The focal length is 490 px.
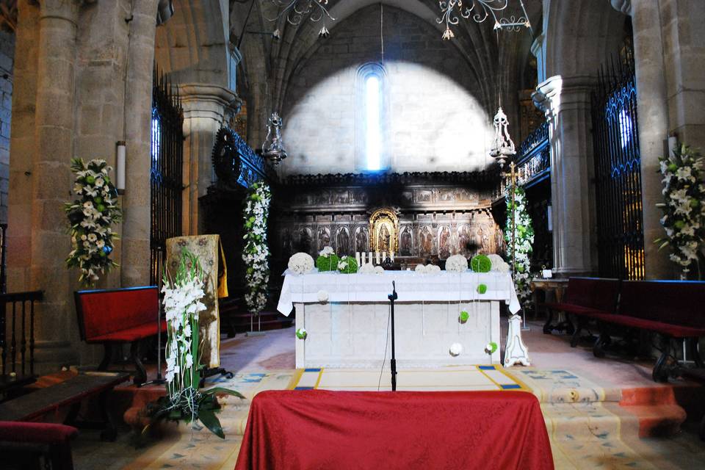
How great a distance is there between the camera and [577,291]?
7695 millimetres

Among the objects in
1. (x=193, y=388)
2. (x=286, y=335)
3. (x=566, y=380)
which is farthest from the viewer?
(x=286, y=335)

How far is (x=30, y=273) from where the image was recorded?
558 cm

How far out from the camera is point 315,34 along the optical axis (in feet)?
56.2

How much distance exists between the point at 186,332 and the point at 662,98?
617 centimetres

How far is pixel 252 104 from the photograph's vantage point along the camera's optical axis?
16.2 metres

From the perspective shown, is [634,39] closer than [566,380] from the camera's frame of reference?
No

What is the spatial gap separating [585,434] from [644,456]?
0.47 m

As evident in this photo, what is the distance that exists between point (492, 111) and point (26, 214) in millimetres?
13959

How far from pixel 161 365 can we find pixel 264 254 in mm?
3730

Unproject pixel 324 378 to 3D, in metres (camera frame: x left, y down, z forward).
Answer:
(0.30, 1.52, 5.21)

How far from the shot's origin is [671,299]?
540 cm

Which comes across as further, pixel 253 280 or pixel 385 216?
pixel 385 216

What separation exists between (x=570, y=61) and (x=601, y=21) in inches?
34.9

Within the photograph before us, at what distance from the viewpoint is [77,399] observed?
3.66 meters

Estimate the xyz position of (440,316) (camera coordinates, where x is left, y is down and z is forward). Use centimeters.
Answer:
(-104, 96, 576)

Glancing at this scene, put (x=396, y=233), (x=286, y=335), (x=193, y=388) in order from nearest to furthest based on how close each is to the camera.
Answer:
(x=193, y=388) < (x=286, y=335) < (x=396, y=233)

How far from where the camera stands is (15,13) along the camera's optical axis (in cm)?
656

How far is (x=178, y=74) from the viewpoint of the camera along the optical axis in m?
10.2

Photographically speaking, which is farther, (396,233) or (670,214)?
(396,233)

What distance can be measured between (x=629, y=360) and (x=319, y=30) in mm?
14715

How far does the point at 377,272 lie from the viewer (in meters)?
5.77

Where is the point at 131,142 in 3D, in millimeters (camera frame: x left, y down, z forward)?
(2848, -1195, 6328)
